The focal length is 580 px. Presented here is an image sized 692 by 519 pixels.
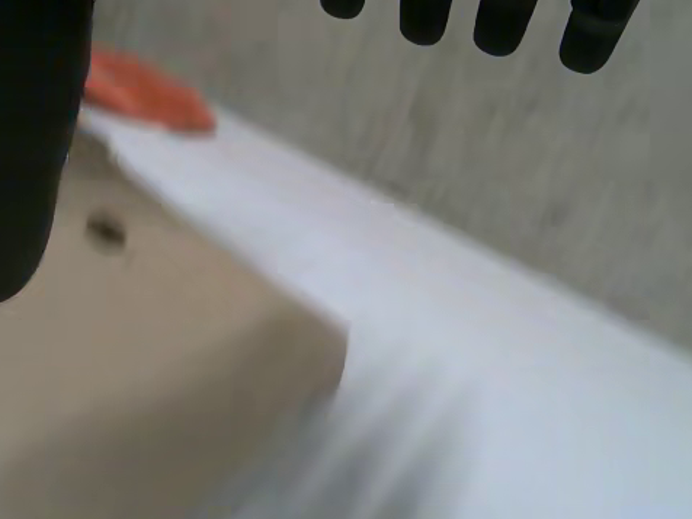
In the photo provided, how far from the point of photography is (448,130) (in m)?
0.662

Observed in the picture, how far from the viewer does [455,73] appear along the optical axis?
2.112ft

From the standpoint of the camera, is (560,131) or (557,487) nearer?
(557,487)

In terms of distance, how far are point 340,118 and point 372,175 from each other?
0.082 metres

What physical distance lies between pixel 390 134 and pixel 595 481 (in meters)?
0.454

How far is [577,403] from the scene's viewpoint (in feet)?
1.441

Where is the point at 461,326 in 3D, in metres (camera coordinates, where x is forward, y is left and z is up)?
(0.483, -0.096, -0.055)

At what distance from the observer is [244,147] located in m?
0.709

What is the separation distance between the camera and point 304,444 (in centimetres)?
29.2

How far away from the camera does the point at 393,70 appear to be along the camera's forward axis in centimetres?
67.4

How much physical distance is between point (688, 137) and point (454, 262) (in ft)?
0.831

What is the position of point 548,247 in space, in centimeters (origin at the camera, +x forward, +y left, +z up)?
(64.4, -22.4, 1.3)

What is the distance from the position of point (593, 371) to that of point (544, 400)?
0.351 ft

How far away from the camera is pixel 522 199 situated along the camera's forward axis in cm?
64.4

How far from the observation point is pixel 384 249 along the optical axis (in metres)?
0.573

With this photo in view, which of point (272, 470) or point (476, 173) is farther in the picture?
point (476, 173)

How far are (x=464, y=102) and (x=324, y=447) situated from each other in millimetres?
468

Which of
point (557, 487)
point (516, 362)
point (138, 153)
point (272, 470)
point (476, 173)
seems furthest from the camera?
point (476, 173)

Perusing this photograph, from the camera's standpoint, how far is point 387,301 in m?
0.470

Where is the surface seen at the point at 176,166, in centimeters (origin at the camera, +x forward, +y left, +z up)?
(56.4, 16.9, 9.3)

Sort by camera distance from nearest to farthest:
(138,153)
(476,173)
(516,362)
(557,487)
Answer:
(557,487) → (516,362) → (138,153) → (476,173)

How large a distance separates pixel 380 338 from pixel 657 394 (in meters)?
0.273

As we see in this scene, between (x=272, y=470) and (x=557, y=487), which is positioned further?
(x=557, y=487)
